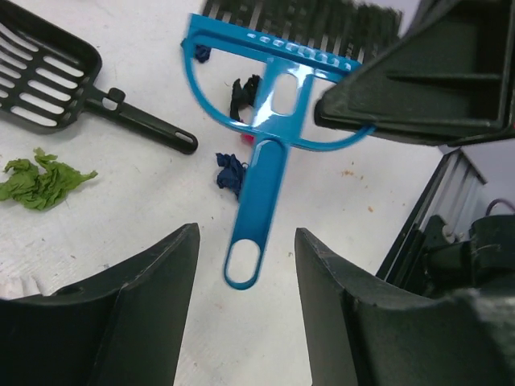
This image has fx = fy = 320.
Under 3.4 inches from my fingertips to the green scrap near (40, 192)?
Answer:
No
does the brush near (306, 39) fall within 2.5 inches of gripper tips
Answer:
No
